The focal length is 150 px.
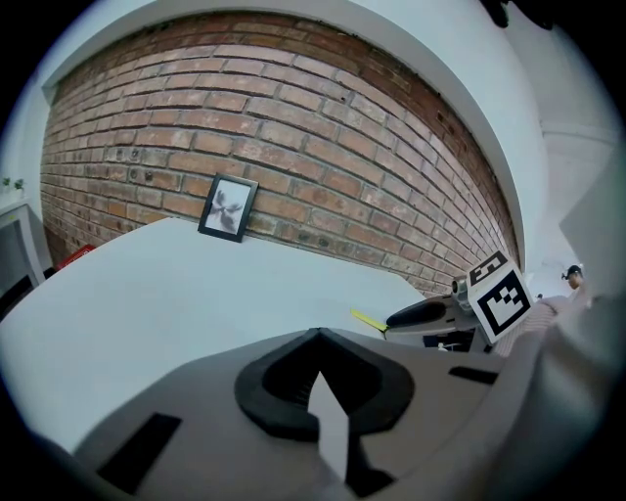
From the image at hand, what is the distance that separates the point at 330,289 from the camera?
0.292 meters

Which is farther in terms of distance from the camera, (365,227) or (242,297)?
(365,227)

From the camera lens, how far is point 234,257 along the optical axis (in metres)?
0.267

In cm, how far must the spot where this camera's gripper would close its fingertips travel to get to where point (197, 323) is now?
14.0

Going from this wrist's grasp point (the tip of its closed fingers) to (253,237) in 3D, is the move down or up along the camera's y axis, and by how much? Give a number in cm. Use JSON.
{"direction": "up", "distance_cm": 9.3}

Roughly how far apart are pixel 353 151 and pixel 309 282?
0.353 m

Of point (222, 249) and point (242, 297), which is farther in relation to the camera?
point (222, 249)

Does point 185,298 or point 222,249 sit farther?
point 222,249

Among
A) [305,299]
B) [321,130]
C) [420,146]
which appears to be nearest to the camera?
[305,299]

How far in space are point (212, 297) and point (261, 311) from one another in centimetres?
6.8

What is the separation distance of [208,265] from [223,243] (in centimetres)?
9.6

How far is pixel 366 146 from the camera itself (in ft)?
1.116

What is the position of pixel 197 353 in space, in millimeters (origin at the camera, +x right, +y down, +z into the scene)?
(-111, 96, 100)

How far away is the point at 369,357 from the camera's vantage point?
0.061 m

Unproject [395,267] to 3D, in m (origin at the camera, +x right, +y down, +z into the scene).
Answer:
(0.310, 0.060, 0.520)

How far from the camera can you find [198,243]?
0.260m

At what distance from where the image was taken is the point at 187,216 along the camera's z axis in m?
0.328

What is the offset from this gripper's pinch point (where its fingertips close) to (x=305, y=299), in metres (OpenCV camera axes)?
(-0.022, 0.026, 0.126)

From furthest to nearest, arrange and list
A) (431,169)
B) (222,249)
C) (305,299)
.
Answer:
(431,169) → (222,249) → (305,299)

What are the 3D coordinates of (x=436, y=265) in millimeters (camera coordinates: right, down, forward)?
(568, 64, 569)

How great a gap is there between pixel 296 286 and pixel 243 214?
8.27 inches

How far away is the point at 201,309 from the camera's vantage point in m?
0.144

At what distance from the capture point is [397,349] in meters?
0.066

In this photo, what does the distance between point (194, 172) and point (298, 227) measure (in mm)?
320

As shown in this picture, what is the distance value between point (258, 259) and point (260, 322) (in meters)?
0.154

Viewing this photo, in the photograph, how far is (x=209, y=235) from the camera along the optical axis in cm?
30.2

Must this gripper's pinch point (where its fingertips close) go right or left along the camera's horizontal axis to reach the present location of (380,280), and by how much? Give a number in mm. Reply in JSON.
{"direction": "right", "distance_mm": 195}
